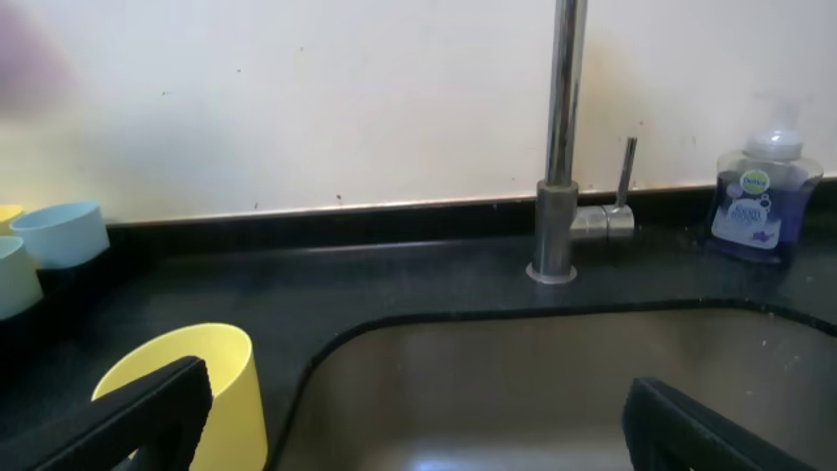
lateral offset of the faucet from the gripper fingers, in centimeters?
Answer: Right by 13.0 centimeters
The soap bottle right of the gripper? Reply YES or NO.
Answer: YES
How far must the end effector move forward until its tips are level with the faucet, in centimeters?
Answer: Around 27.8 centimeters
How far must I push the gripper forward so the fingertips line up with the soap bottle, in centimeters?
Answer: Around 30.6 centimeters
